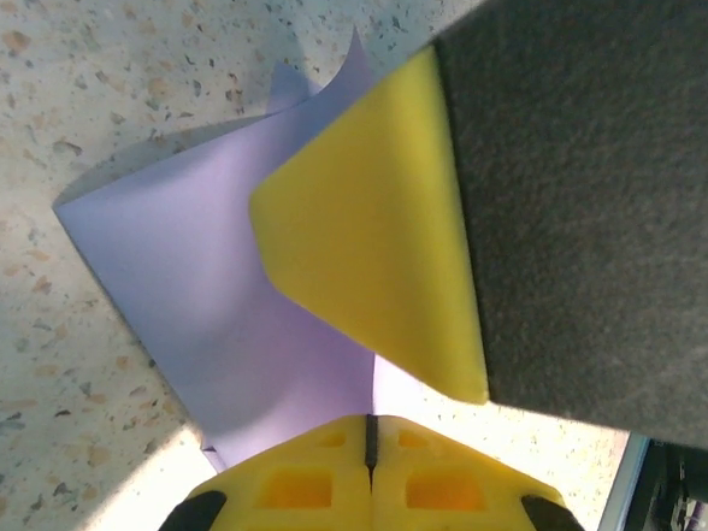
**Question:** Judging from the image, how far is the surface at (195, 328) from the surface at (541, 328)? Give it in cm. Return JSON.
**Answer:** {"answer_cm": 8.2}

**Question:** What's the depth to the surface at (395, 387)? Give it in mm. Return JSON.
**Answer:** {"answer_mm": 151}

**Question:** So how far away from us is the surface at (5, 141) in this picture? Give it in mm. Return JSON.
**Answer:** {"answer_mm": 83}

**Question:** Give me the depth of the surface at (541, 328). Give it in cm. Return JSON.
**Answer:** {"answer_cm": 4.4}

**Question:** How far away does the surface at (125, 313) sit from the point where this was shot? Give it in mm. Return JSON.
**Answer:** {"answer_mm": 96}

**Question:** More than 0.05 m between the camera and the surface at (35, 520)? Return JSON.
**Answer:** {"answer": true}

